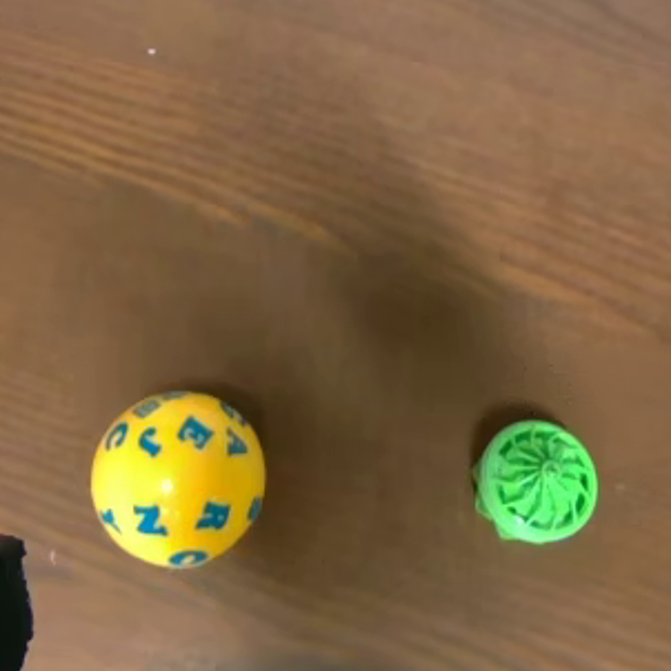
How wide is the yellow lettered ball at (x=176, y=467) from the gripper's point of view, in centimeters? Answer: 6.2cm
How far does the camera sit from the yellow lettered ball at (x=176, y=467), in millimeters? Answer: 254mm
